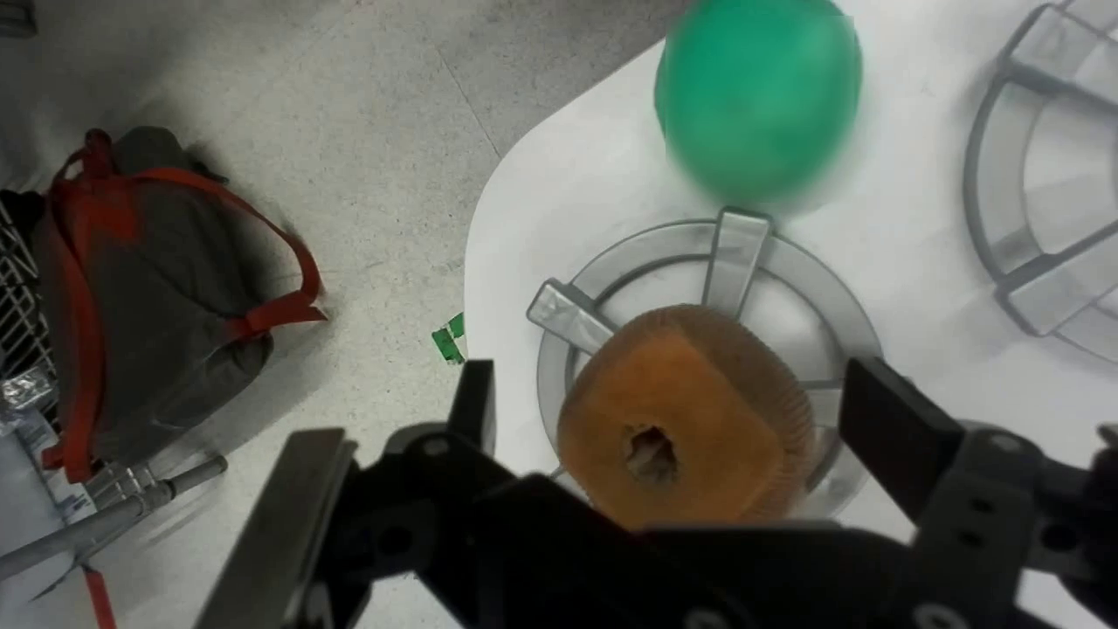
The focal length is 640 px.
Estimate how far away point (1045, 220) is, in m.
0.20
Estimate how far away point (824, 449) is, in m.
0.23
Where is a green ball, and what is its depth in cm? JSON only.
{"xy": [758, 75], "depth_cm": 17.5}
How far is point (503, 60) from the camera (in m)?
0.74
